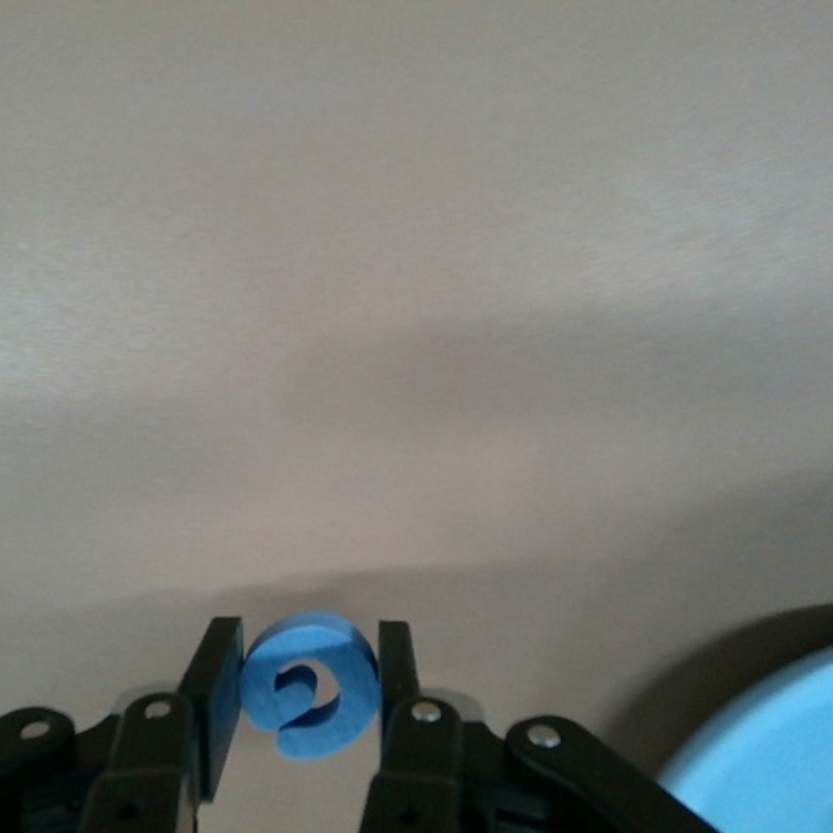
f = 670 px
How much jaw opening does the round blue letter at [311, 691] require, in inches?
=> 1.2 in.
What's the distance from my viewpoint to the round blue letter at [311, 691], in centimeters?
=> 14.6 cm.
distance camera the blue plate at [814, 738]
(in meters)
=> 0.187 m.
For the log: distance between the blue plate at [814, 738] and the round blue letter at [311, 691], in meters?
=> 0.148 m.
